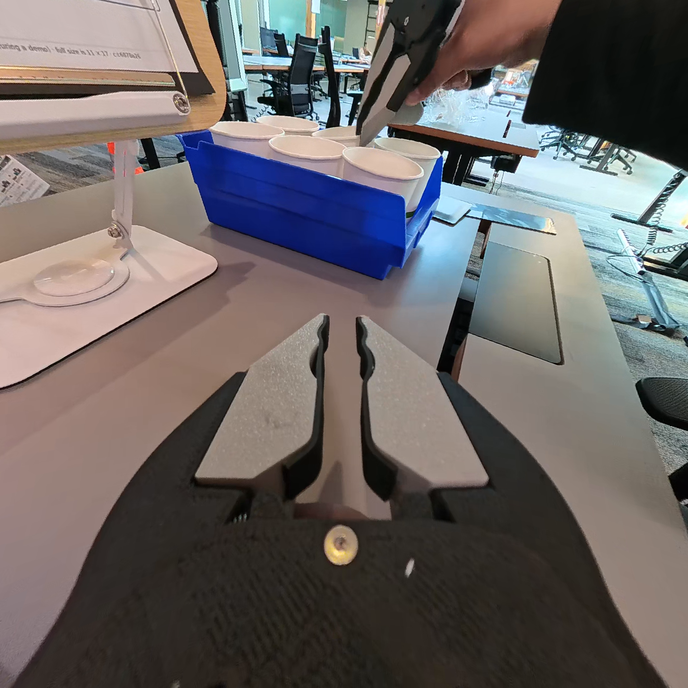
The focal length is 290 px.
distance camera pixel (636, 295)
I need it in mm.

About 1992mm.

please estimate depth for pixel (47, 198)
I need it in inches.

Close to 15.8in.

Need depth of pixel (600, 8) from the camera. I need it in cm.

22.4cm from the camera.

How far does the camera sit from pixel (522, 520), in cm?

About 5.7cm from the camera.

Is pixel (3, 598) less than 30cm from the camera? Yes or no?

Yes.

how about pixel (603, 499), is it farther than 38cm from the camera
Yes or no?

No.

